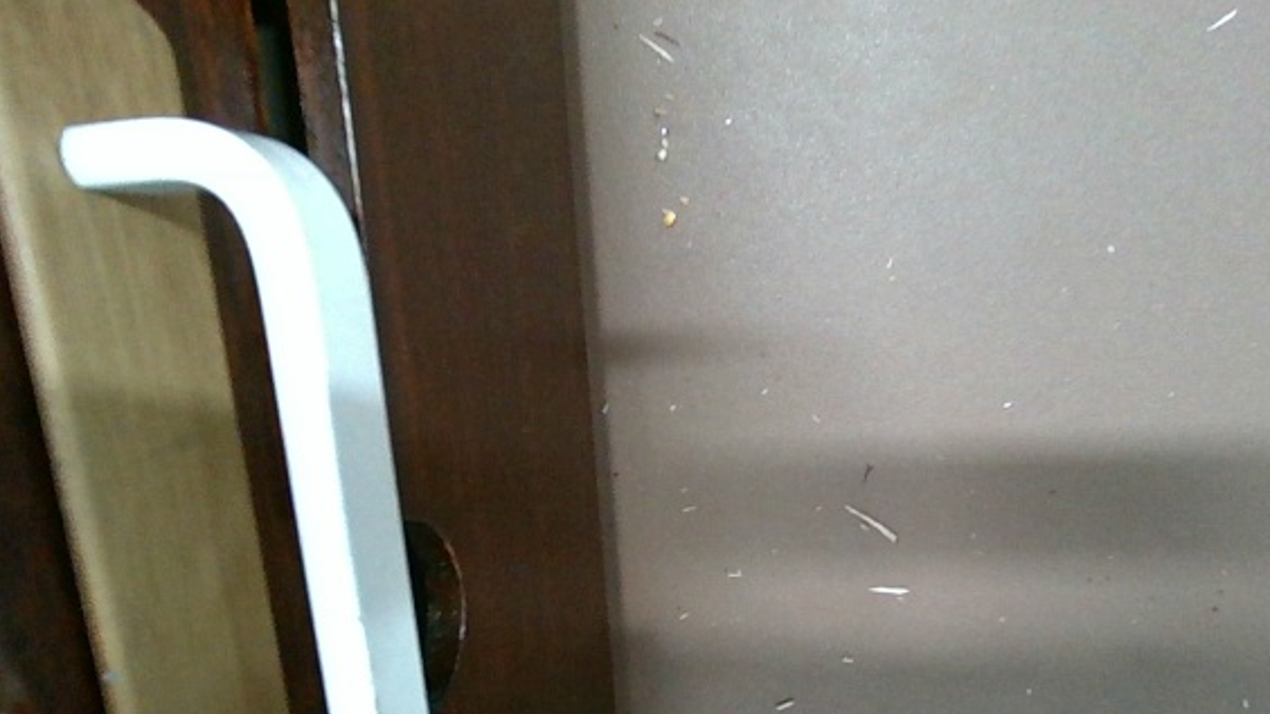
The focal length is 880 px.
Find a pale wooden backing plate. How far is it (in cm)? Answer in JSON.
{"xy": [111, 282], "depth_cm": 11.3}
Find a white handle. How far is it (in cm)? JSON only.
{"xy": [296, 226], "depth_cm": 10.4}
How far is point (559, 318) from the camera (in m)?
0.23
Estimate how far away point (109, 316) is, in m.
0.11
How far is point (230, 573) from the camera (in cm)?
13.2
